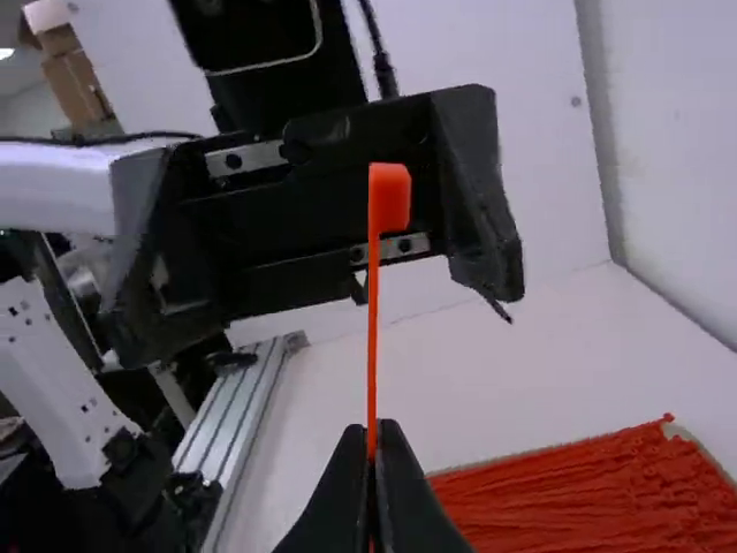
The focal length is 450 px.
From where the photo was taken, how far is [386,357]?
796 millimetres

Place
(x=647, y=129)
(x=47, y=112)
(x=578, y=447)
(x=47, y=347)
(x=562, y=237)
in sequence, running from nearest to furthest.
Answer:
(x=47, y=347) → (x=578, y=447) → (x=647, y=129) → (x=562, y=237) → (x=47, y=112)

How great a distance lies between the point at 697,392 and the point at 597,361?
0.122m

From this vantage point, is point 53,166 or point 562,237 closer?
point 53,166

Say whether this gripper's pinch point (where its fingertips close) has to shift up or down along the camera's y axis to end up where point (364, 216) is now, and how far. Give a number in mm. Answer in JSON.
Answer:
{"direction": "up", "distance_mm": 59}

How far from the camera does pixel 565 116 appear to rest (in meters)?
0.750

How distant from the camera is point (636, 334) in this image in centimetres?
64.5

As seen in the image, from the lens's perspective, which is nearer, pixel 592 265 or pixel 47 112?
pixel 592 265

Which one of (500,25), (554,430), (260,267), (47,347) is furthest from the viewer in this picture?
(500,25)

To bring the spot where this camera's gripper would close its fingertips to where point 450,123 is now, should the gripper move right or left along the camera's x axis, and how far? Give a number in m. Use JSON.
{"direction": "right", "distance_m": 0.023}

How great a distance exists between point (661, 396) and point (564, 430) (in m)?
0.122

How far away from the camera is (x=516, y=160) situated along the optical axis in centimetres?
77.8

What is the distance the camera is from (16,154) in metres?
0.281

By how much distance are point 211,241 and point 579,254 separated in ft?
2.705

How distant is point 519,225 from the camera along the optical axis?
822 mm

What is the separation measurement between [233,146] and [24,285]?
0.330 metres

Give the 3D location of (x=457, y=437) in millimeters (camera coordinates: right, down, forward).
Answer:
(112, 199, 579)

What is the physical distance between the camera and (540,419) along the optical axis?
1.839 feet

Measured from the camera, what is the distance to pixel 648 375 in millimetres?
570

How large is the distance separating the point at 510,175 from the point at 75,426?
713 mm

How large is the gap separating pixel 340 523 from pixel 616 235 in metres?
0.904

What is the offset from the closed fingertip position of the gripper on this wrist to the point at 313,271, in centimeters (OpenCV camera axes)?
(-2.1, -3.9, 7.2)

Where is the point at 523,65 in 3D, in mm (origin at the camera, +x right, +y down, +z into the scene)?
(246, -348, 719)

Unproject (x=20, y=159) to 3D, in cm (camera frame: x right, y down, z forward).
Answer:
(-21.7, -7.6, 27.7)

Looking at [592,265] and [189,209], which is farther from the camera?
[592,265]

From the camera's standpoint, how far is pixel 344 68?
0.502 ft

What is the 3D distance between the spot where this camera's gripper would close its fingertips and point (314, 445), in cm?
59.6
